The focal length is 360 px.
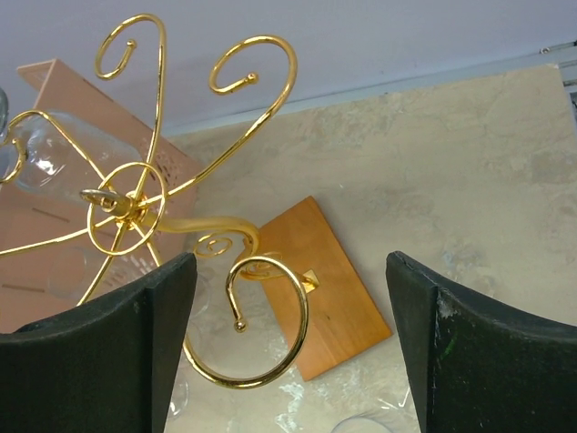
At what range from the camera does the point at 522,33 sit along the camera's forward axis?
45.8 cm

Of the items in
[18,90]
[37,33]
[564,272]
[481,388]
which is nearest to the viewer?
[481,388]

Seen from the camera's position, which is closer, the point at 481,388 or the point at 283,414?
the point at 481,388

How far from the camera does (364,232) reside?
478 mm

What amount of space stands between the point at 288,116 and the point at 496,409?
563mm

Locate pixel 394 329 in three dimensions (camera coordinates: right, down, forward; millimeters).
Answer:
(127, 135, 422)

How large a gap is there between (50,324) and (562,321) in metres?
0.452

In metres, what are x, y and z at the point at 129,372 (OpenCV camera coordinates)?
(-0.040, 0.039, 0.089)

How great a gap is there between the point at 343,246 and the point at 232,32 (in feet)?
1.086

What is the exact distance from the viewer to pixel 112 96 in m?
0.639

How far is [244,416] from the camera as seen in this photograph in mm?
459

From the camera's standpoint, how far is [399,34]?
1.555 feet

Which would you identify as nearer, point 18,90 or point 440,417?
point 440,417

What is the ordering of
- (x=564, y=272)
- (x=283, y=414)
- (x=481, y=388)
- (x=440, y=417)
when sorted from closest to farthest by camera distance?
(x=481, y=388)
(x=440, y=417)
(x=564, y=272)
(x=283, y=414)

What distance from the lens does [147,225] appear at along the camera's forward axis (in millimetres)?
216

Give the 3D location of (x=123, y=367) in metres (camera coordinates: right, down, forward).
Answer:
(-0.040, 0.036, 0.085)

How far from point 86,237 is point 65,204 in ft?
0.156

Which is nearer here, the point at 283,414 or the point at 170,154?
the point at 283,414

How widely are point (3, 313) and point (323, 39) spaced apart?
495mm

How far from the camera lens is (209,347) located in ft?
1.675

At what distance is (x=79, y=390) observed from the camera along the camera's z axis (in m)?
0.069

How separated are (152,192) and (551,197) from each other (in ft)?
1.699

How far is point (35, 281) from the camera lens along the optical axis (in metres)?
0.379
